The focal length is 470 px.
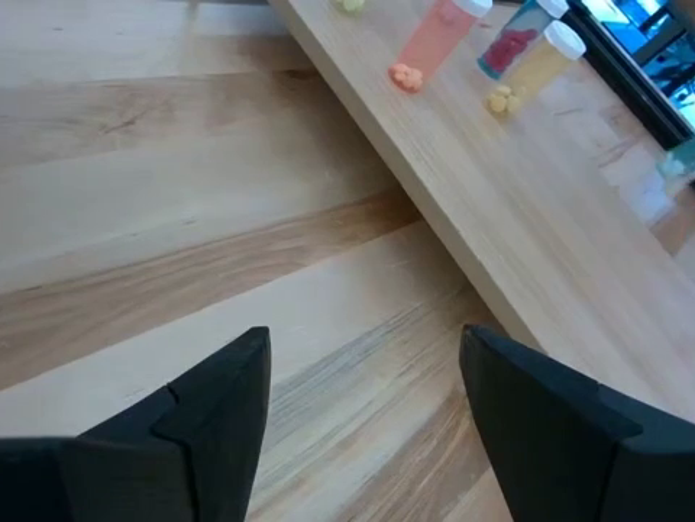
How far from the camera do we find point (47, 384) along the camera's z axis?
159 millimetres

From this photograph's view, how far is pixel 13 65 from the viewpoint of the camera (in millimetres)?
211

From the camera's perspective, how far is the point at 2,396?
0.150 m

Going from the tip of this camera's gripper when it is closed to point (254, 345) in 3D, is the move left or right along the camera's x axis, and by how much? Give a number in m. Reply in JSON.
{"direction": "left", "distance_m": 0.023}

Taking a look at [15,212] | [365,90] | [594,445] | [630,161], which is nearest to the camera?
[594,445]

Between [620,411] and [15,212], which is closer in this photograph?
[620,411]

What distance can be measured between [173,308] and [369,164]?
16.6 cm

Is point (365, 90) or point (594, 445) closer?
point (594, 445)

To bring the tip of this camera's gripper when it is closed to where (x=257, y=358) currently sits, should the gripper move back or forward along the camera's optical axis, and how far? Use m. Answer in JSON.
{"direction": "back", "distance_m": 0.023}

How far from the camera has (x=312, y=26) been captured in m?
0.268

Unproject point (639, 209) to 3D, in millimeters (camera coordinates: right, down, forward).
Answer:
(293, -52, 485)

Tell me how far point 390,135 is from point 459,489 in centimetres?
18.0

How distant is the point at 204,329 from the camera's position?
19.7 cm

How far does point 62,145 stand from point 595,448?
0.750 ft

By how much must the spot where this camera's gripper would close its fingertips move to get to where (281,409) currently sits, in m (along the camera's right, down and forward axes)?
(-0.032, 0.043, 0.088)

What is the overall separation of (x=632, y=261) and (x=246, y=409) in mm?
317

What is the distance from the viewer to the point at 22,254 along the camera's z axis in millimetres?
175

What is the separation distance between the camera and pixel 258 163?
260 millimetres

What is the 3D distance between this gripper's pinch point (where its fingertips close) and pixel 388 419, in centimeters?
12.5

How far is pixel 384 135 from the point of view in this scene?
0.254 meters

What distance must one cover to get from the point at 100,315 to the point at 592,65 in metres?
0.705

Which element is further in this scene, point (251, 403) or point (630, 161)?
point (630, 161)

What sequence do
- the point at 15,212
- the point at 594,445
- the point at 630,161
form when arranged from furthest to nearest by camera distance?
1. the point at 630,161
2. the point at 15,212
3. the point at 594,445

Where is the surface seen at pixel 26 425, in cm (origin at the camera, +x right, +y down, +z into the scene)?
(-10.8, 5.5, 15.0)

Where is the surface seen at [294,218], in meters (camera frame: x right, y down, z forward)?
(-0.029, -0.023, 0.254)

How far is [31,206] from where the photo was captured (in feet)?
0.607

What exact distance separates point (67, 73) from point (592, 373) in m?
0.302
